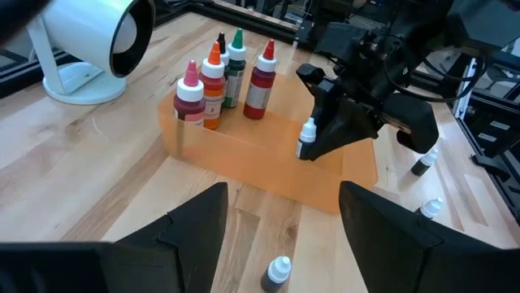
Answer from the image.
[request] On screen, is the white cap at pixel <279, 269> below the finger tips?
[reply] Yes
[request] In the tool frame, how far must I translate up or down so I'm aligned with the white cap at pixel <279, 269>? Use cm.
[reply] Down by 11 cm
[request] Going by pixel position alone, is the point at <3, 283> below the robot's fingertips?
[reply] Yes
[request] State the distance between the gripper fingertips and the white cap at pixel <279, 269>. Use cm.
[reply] Approx. 13 cm
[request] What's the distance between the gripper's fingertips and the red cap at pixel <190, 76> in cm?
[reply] Approx. 20 cm
